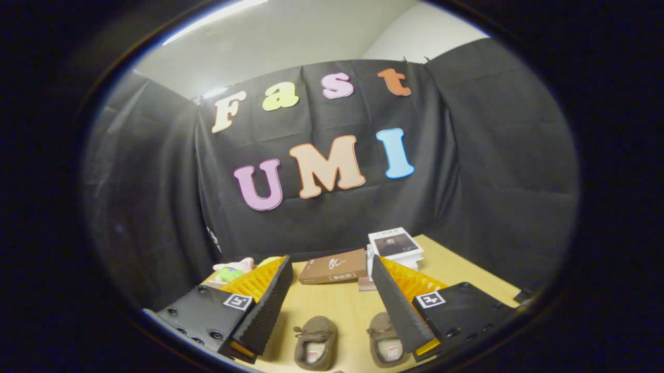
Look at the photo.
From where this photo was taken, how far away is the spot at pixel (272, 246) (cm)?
100.6 centimetres.
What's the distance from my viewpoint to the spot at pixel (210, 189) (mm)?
963 millimetres.
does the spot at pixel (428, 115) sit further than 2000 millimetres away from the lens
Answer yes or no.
No.
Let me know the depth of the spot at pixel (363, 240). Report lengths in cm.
100.1 centimetres.
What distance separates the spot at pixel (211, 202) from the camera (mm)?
954 millimetres.
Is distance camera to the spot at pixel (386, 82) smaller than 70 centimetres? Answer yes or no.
No.
